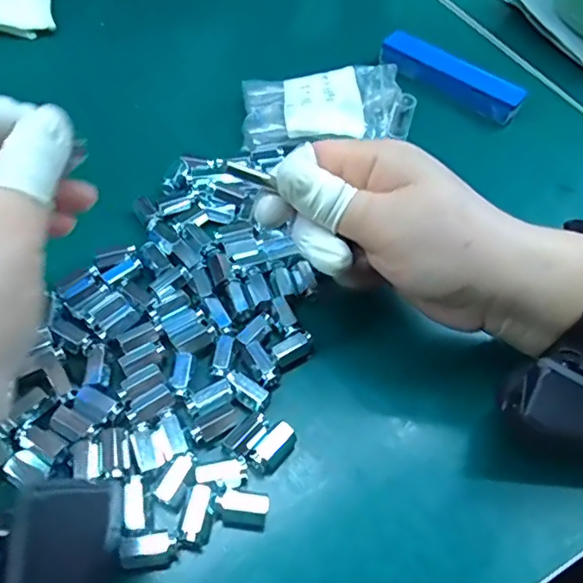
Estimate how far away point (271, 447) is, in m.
0.234
